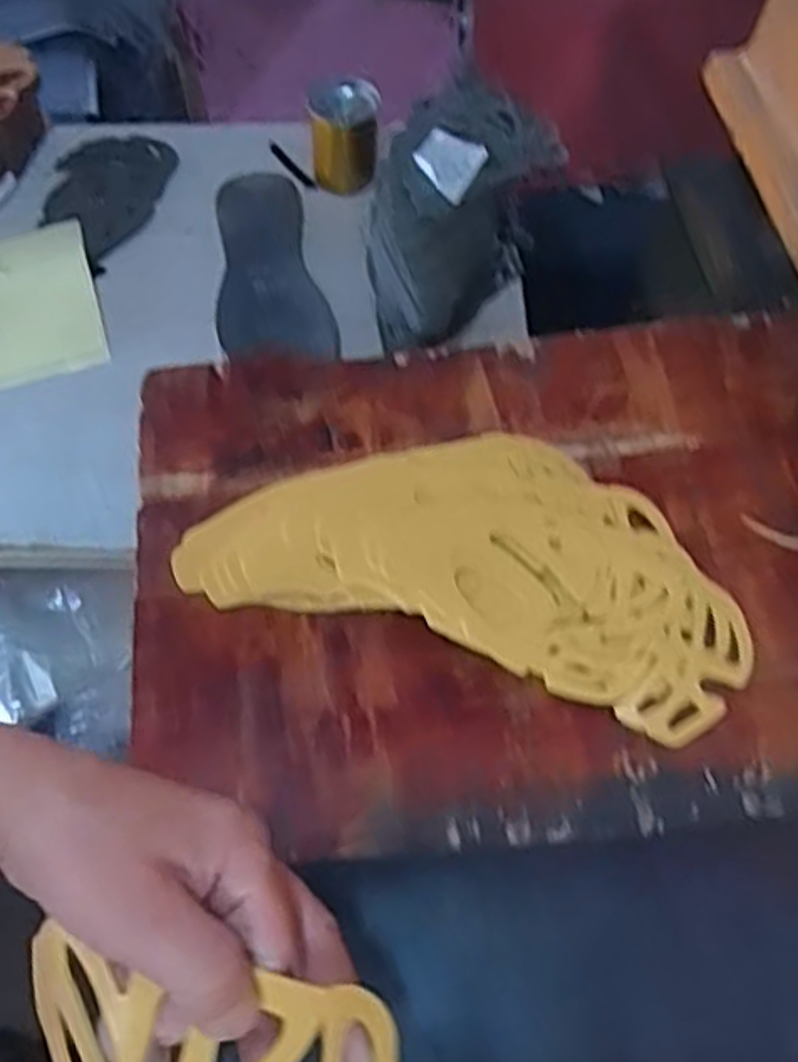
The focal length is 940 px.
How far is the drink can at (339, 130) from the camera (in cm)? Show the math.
Edges: (343, 80), (343, 197)
Actual span ~ 12.2 cm
Span in the image = 197 - 80 = 117 px
Distance = focal length * actual span / span in the image = 940 * 12.2 / 117 = 98.0 cm
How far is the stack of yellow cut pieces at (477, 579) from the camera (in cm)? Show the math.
Edges: (209, 516), (748, 685)
Actual span ~ 36.5 cm
Span in the image = sqrt((748 - 209)**2 + (685 - 516)**2) = 565 px
Distance = focal length * actual span / span in the image = 940 * 36.5 / 565 = 60.7 cm
